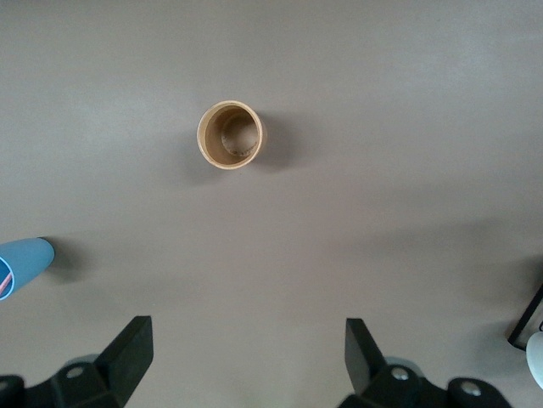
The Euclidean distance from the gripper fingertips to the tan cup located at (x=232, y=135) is 15in.
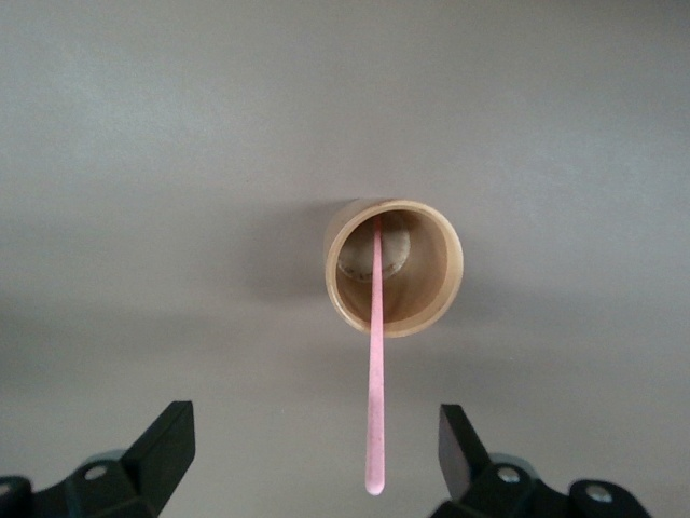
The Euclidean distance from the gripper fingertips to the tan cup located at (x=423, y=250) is 7in.
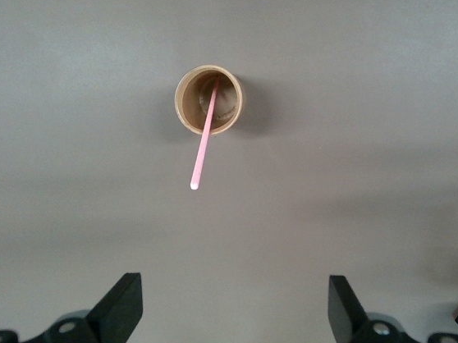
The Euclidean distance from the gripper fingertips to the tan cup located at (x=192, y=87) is 12in.
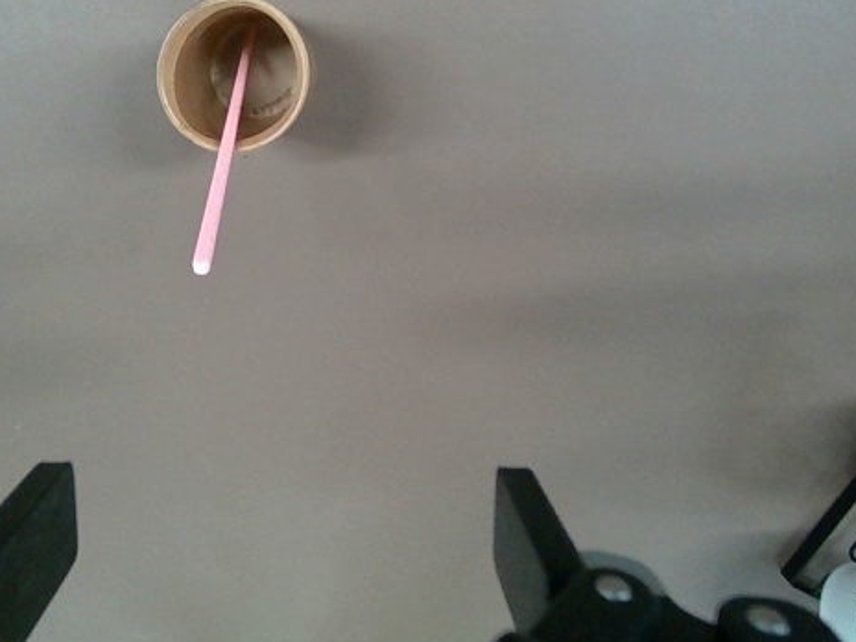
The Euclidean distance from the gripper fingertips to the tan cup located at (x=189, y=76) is 12in.
